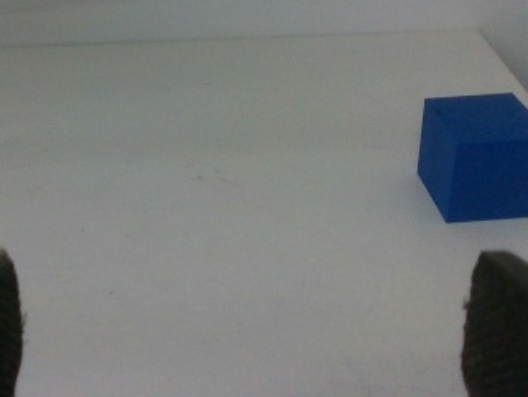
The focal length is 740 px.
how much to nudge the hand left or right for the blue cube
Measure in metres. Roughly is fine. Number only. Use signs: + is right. 0.13
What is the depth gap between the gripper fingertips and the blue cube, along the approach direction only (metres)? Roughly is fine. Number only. 0.24
